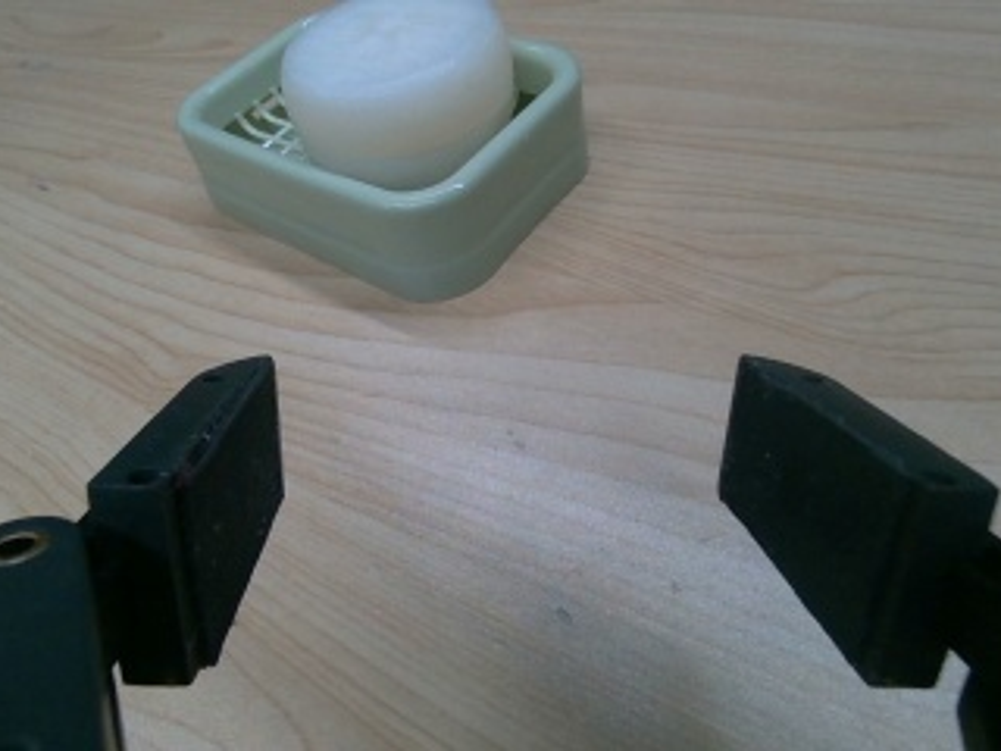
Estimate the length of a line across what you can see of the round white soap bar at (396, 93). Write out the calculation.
Physical size ≈ 6.4 cm
Edges: (283, 93), (514, 93)
Size in pixels = 514 - 283 = 231 px
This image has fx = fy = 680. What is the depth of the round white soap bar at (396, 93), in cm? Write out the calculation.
Depth = focal length * physical size / size in pixels = 680 * 6.4 / 231 = 18.8 cm
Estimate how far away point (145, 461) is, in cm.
7.1
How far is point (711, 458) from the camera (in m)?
0.150
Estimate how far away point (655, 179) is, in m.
0.210
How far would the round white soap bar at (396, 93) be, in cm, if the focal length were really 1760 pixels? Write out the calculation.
Depth = focal length * physical size / size in pixels = 1760 * 6.4 / 231 = 48.8 cm
